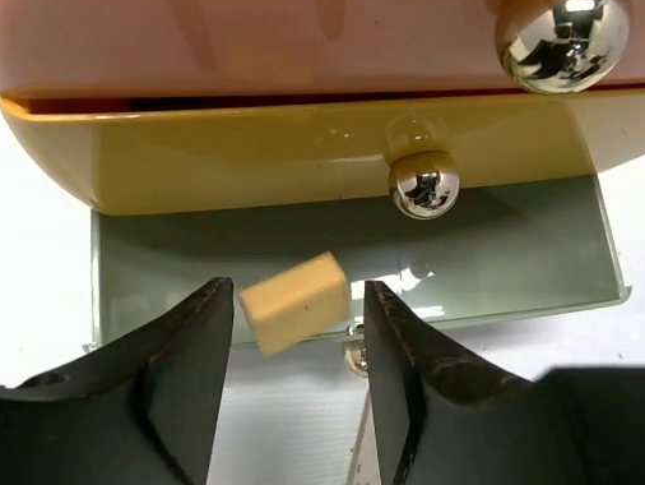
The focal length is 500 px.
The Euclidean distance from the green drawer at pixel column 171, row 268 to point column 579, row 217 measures 17.5 centimeters.
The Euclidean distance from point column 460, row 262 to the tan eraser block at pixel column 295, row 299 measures 9.0 centimeters.
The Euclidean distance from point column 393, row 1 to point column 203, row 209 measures 11.8 centimeters.
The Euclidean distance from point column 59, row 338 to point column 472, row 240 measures 21.2 centimeters.
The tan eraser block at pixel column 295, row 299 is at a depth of 14.5 centimeters.
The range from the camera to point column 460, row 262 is 20.7 centimeters.
